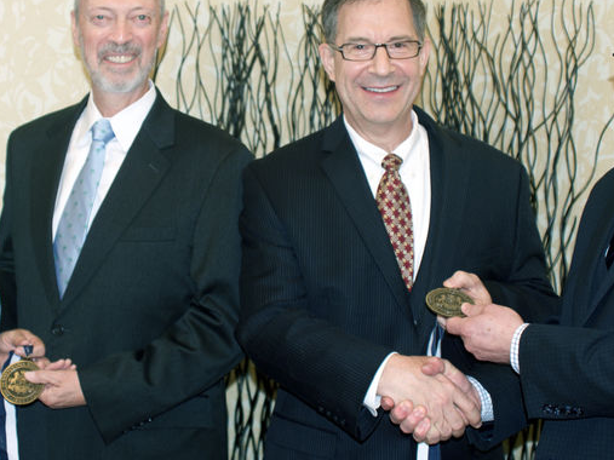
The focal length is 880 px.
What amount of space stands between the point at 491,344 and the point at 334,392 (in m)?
0.38

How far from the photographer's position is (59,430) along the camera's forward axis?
2280mm

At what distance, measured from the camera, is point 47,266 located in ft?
7.65

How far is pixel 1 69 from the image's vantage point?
3.25 m

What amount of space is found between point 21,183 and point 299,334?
0.96 meters

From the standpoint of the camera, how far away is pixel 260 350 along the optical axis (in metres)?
2.20

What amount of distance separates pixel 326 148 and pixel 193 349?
0.63m

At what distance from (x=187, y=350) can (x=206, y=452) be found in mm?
303

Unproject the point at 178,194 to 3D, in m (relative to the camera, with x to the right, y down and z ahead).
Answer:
(-0.34, -0.10, 2.34)

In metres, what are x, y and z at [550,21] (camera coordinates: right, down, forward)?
(0.93, -0.80, 3.41)

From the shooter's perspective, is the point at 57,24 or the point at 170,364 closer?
the point at 170,364

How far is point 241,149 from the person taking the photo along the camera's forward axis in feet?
8.13

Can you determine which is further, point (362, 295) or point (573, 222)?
point (573, 222)

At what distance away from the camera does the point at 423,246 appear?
7.40ft

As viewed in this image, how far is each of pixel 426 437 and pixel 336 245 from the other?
515mm

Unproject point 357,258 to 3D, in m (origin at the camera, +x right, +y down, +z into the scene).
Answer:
(0.13, 0.07, 2.19)

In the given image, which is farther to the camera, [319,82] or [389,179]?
[319,82]

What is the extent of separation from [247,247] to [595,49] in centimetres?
170

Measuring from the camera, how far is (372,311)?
2182 millimetres

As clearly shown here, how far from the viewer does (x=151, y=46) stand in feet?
8.27

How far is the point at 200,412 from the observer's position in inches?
92.3
